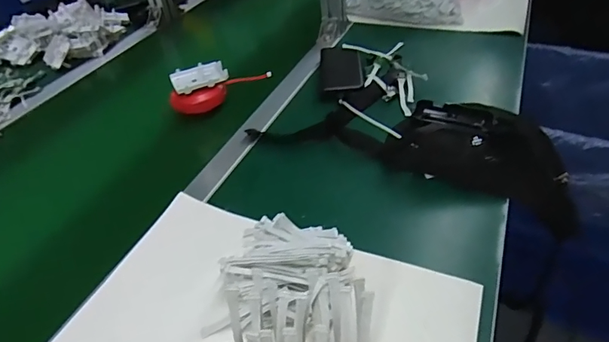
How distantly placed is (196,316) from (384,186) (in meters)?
0.309

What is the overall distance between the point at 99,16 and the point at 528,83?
3.827ft

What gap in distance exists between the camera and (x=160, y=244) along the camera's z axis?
1.667 ft

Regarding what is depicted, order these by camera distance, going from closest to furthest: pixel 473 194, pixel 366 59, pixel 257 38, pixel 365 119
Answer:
pixel 473 194
pixel 365 119
pixel 366 59
pixel 257 38

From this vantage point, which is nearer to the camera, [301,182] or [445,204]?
[445,204]

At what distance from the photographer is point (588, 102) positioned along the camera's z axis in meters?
1.305

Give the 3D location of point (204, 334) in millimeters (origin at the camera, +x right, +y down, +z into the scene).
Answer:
(-95, 156, 424)

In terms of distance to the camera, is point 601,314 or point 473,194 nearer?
point 473,194

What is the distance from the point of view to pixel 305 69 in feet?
2.674

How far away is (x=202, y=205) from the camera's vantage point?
551mm

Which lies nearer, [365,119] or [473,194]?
[473,194]

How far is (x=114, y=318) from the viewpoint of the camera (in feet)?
1.442

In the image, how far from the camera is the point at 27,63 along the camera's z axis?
3.210ft

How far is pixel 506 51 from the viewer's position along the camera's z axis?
969 mm

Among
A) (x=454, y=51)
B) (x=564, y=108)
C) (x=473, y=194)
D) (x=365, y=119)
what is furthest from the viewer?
(x=564, y=108)

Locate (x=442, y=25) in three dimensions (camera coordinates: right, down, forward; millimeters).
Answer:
(305, -324, 986)

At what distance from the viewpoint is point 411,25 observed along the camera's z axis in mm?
1010

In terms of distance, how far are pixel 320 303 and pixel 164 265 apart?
0.214m

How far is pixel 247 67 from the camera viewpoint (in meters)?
1.602

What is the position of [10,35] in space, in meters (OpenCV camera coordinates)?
(-0.666, -0.307, 1.008)

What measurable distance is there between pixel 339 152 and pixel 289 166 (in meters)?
0.077

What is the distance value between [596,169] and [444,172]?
0.521 meters

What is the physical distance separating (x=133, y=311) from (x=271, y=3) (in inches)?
51.73
